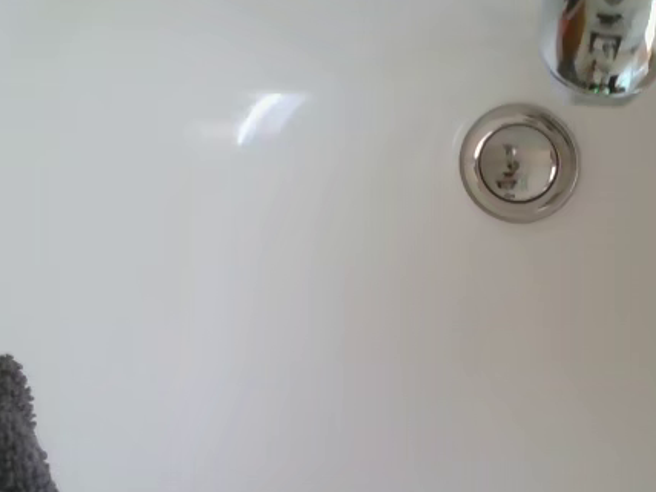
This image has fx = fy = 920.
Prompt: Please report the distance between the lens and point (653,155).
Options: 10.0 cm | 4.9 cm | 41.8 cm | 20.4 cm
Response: 41.8 cm

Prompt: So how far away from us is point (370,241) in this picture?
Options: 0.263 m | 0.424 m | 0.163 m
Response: 0.424 m

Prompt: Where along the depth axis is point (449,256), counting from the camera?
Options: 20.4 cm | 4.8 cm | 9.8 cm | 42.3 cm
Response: 42.3 cm

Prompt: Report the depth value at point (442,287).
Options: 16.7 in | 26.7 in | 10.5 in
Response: 16.7 in

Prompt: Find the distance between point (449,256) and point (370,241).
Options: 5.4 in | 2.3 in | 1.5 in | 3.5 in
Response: 1.5 in

